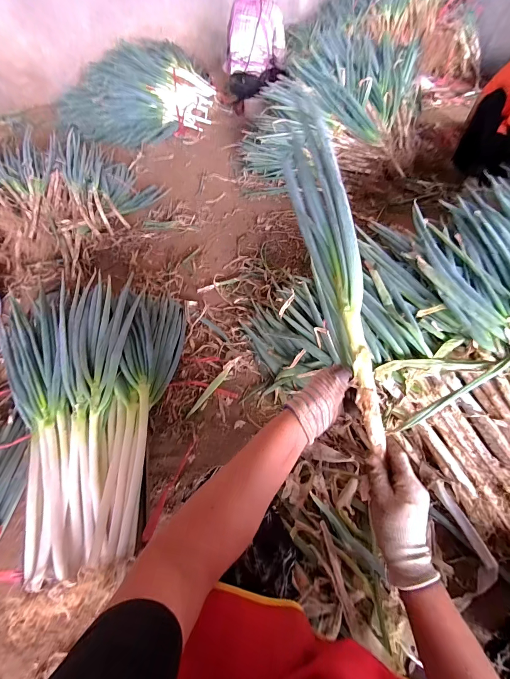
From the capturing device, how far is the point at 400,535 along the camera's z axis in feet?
1.189

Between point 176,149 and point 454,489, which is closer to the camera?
point 454,489

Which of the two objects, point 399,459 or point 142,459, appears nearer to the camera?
point 399,459

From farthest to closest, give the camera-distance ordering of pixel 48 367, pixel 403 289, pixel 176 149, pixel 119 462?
pixel 176 149
pixel 403 289
pixel 48 367
pixel 119 462

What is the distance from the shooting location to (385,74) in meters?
1.799

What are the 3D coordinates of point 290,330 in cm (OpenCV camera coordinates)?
(12.0, -3.3, 101.7)

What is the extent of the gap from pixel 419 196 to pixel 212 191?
1247 millimetres

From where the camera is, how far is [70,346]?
83.0cm

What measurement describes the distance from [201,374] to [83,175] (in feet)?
4.859

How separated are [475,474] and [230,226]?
56.93 inches

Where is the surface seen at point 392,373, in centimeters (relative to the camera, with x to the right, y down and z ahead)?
(38.5, 9.6, 84.5)

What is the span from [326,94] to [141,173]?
131.1 centimetres

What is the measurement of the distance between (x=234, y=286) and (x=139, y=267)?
0.498 metres

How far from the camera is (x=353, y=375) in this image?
1.398 feet

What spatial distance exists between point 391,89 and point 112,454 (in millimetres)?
2443

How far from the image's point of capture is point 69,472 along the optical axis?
71.4cm

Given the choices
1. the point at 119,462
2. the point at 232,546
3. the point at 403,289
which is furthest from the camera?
the point at 403,289

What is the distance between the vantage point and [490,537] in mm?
727

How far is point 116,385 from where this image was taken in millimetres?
797

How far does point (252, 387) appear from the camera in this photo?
1.010 metres

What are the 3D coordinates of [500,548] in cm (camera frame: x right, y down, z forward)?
(58.6, 50.0, 73.9)

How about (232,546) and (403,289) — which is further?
(403,289)

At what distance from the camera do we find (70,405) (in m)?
0.768
